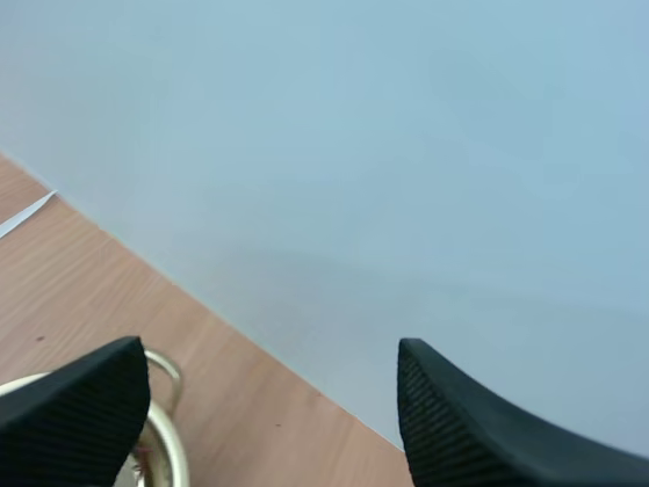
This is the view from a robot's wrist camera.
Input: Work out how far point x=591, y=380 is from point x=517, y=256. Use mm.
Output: 107mm
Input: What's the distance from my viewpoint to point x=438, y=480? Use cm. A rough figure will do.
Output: 8cm
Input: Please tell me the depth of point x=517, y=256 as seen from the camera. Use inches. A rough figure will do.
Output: 10in
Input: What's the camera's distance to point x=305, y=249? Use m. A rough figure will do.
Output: 0.34m
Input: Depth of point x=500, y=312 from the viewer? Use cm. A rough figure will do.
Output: 29cm
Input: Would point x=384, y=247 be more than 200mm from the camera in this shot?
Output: yes
